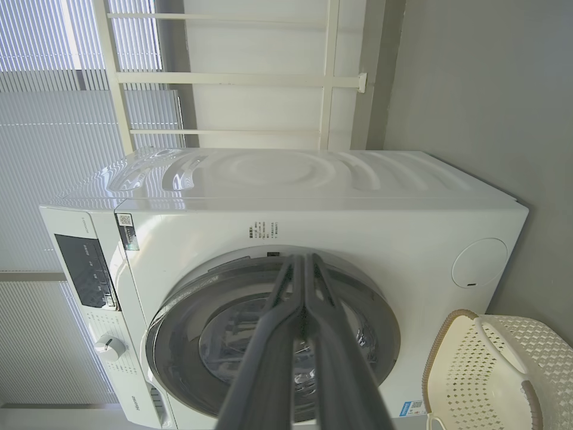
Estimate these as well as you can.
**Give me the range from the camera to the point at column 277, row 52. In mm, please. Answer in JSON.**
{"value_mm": 1022}

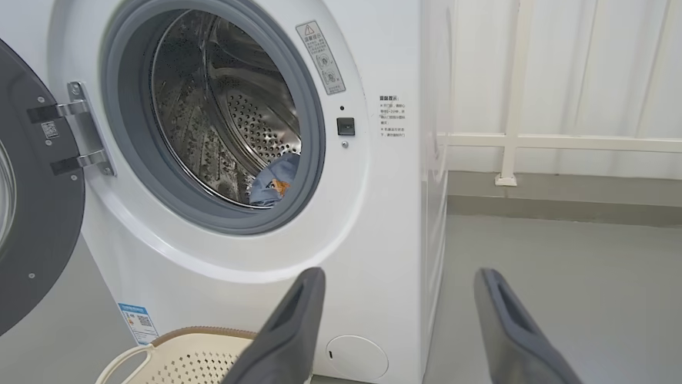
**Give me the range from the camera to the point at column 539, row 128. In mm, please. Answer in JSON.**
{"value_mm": 1107}

